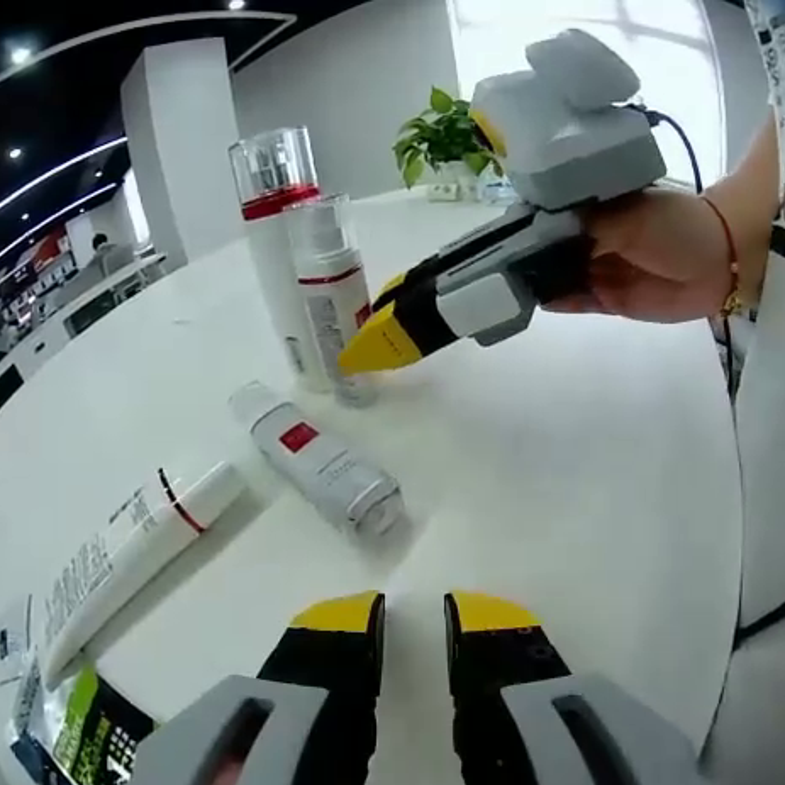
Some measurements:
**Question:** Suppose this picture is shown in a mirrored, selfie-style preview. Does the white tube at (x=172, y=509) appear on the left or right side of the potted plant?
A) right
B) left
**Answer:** A

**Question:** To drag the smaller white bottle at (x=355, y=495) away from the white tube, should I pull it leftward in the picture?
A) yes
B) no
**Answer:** B

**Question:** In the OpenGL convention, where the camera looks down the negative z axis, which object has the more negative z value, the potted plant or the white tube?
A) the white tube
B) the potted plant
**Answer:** B

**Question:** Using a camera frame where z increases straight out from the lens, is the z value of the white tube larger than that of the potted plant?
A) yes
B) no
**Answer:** B

